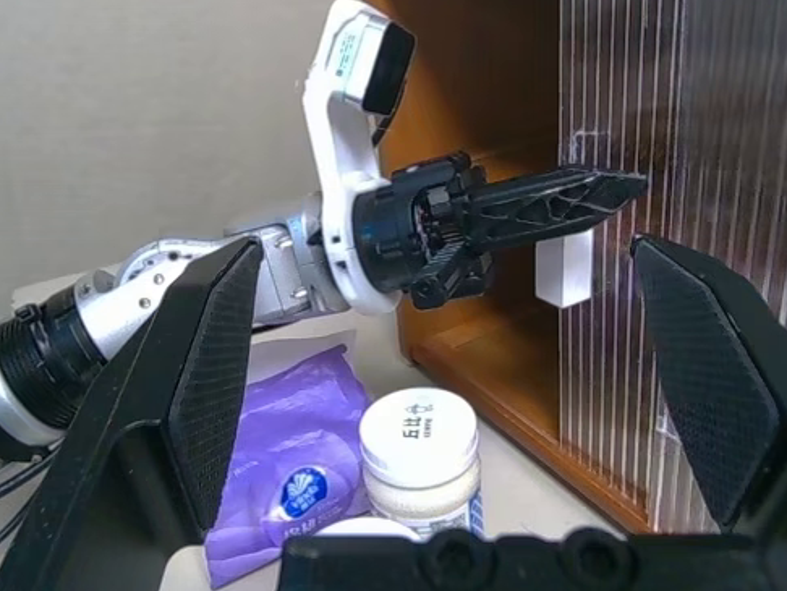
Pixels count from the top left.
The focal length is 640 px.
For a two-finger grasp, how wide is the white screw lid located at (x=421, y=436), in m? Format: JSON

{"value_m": 0.049}

